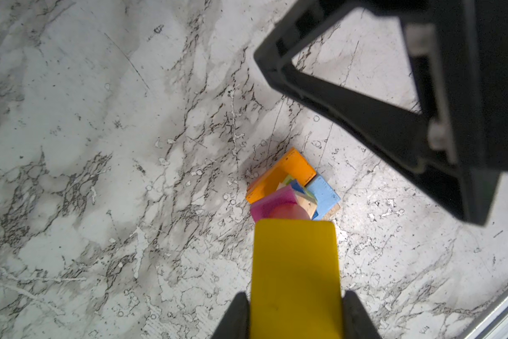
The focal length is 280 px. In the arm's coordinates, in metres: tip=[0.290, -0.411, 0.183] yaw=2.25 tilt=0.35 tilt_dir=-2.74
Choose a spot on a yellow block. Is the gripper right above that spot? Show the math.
Yellow block: at (296, 294)
Going straight down, the gripper lands at: (289, 311)
Error right in the picture ≈ 0.001 m
Error up in the picture ≈ 0.008 m
Picture right, in the arm's axes = (cos(yaw), sin(yaw)) = (cos(2.25), sin(2.25)) = (-0.628, 0.778)
Picture up, in the arm's axes = (-sin(yaw), cos(yaw)) = (-0.778, -0.628)
Move = error right × picture right + error up × picture up = 0.001 × (-0.628, 0.778) + 0.008 × (-0.778, -0.628) = (-0.007, -0.004) m
Target = tip + move = (0.290, -0.411) + (-0.007, -0.004) = (0.283, -0.415) m
Length of the move = √((-0.007)² + (-0.004)²) = 0.008 m
Lined up (within 0.02 m)? 0.008 < 0.02, so yes
